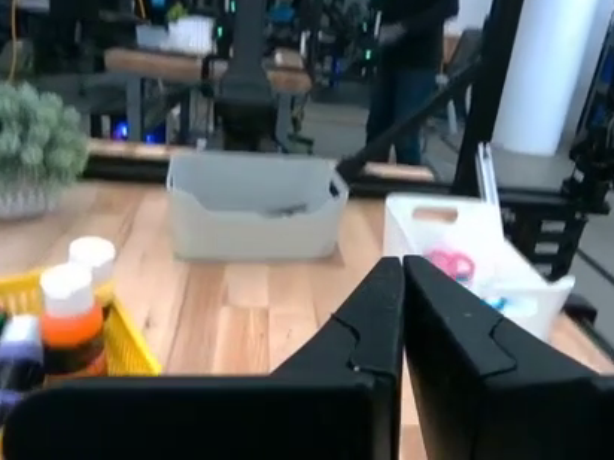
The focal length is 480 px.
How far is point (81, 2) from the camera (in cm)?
361.4
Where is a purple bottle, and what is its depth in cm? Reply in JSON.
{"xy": [11, 372], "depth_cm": 28.2}
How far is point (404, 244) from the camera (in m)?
0.47
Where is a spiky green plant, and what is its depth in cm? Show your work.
Position in the image: (5, 134)
Opposite edges: (6, 84), (6, 188)
Size in the image = 188 - 84 = 104 px
Real size ≈ 11.4 cm
Distance from the camera = focal length × real size / size in the image = 480 × 11.4 / 104 = 52.6 cm
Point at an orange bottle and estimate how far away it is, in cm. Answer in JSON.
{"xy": [73, 346], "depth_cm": 28.5}
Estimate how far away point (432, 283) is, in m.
0.09
